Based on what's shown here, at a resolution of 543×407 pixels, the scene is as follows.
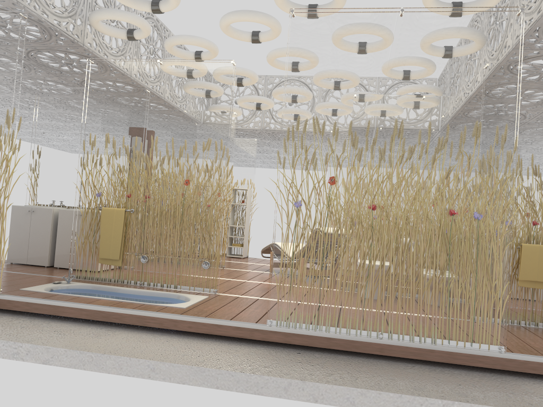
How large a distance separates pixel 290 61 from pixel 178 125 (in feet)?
6.34

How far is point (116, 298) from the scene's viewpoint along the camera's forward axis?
475 cm

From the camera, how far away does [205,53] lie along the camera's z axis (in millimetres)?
6443

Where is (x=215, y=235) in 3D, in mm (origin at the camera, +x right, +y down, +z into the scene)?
(-624, 348, 5193)

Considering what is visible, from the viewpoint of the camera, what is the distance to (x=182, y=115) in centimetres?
533

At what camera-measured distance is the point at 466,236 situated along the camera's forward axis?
355 cm

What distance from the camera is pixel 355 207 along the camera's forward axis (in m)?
3.71

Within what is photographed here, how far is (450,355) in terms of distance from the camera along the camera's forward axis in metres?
3.55

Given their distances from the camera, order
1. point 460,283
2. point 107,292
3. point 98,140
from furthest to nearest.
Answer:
point 98,140 > point 107,292 > point 460,283

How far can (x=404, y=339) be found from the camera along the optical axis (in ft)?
11.8

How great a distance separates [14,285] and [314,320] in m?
3.13

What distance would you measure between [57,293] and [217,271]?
5.26 ft

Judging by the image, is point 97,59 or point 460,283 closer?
point 460,283

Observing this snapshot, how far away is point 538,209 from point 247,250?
256 inches

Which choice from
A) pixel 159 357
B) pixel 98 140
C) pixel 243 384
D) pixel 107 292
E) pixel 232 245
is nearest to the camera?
pixel 243 384

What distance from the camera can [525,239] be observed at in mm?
4630

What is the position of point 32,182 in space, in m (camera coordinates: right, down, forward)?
(-3.58, -0.32, 7.03)

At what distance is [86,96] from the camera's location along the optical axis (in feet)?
18.2

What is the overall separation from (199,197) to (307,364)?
2455mm

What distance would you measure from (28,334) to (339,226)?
8.44 ft

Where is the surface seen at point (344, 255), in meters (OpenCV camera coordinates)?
(0.57, 0.41, 3.70)

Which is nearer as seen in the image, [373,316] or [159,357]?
[159,357]

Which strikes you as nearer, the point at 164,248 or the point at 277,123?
the point at 164,248
